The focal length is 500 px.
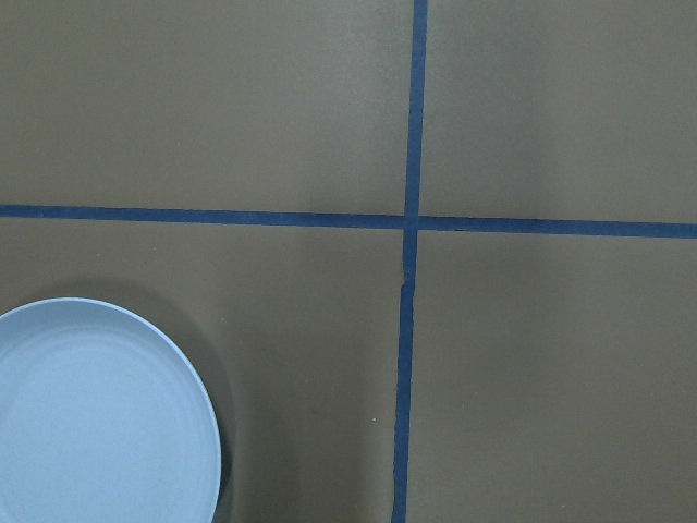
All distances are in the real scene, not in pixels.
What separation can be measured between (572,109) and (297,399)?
0.289m

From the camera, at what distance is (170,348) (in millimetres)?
357

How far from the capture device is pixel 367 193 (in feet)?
1.228

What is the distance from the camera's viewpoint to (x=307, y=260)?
1.232 feet

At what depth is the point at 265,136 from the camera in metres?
0.386

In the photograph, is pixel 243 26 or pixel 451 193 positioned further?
pixel 243 26

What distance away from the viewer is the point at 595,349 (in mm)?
350

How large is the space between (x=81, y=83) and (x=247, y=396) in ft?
0.930

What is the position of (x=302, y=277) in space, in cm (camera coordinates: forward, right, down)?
(37.5, -3.6, 1.3)

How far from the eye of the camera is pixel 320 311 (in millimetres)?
372

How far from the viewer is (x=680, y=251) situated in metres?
0.348

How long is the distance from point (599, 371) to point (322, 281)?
204 mm

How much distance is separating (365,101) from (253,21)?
0.111 meters

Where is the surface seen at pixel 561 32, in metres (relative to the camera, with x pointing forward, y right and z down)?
(0.368, 0.155, -0.167)

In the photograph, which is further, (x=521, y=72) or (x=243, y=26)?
(x=243, y=26)

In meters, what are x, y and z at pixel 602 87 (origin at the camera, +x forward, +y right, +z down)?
(0.361, 0.182, -0.124)

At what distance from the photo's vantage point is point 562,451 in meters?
0.347

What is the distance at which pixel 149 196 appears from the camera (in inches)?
15.44

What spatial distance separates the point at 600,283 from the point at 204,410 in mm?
294

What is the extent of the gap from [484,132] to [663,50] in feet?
0.457
